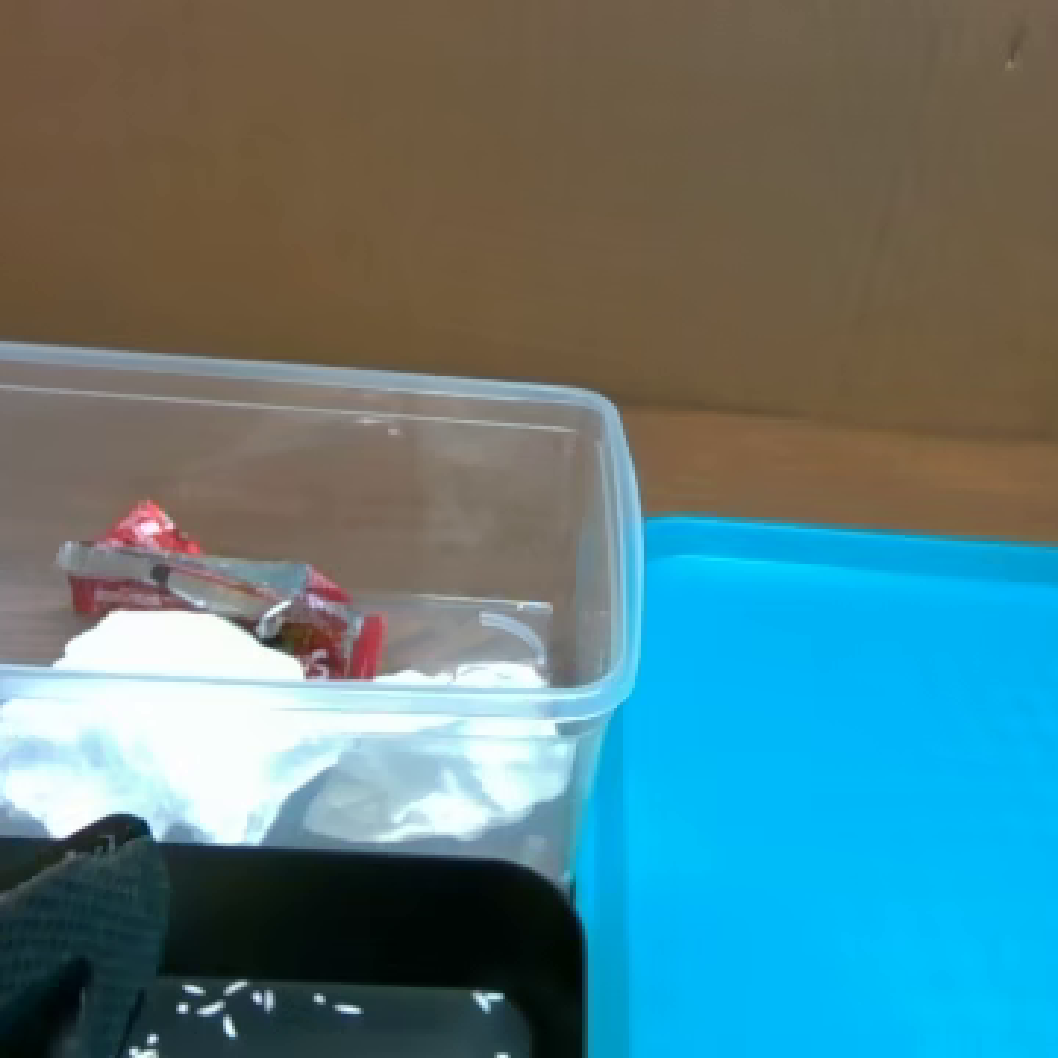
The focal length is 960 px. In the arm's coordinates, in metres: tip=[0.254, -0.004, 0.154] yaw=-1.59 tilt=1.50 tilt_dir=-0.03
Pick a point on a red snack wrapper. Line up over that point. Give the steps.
Red snack wrapper: at (142, 568)
Going straight down, the gripper lands: below the image
Offset right in the image ≈ -0.162 m
Offset up in the image ≈ 0.224 m
Image right, in the arm's axes = (cos(yaw), sin(yaw)) = (cos(-1.59), sin(-1.59)) = (-0.019, -1.000)
Image up, in the arm's axes = (-sin(yaw), cos(yaw)) = (1.000, -0.019)
Move = offset right × image right + offset up × image up = -0.162 × (-0.019, -1.000) + 0.224 × (1.000, -0.019) = (0.227, 0.158) m
New position = tip + move = (0.254, -0.004) + (0.227, 0.158) = (0.481, 0.154) m
Length of the move = √(0.227² + 0.158²) = 0.277 m
Lined up to begin with (within 0.02 m)? 0.277 ≥ 0.02, so no
